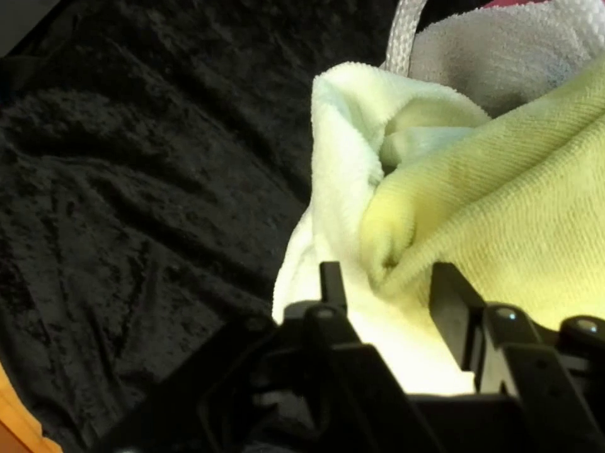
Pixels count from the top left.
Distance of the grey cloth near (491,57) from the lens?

About 235 mm.

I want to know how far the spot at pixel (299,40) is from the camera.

About 299 mm.

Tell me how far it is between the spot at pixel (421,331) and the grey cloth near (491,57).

About 152 mm.

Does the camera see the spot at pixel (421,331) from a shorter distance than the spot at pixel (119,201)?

Yes.

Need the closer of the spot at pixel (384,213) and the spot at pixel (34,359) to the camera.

The spot at pixel (384,213).

